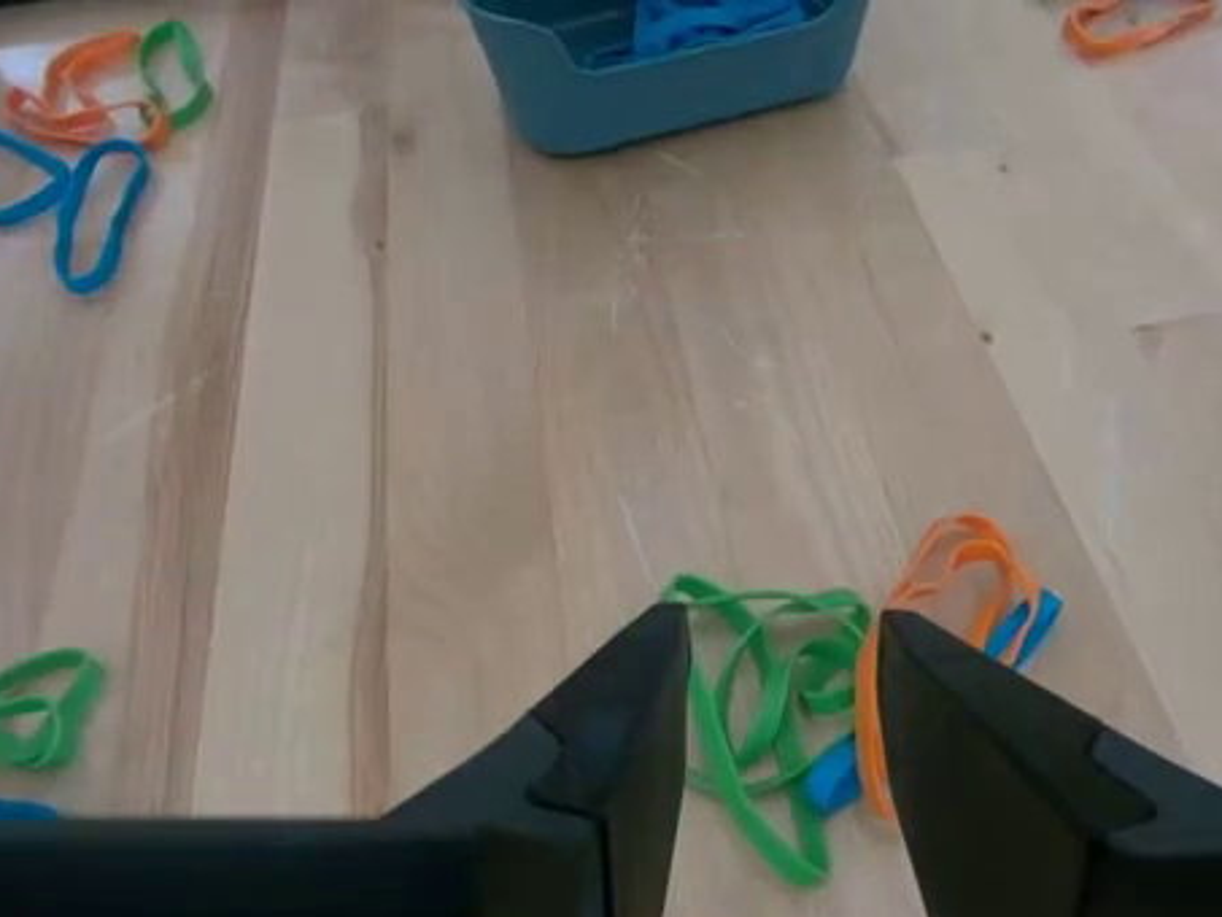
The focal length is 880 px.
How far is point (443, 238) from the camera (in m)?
0.31
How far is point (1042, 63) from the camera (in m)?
0.35
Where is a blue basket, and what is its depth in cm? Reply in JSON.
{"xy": [586, 109], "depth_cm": 30.8}
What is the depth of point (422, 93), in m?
0.36
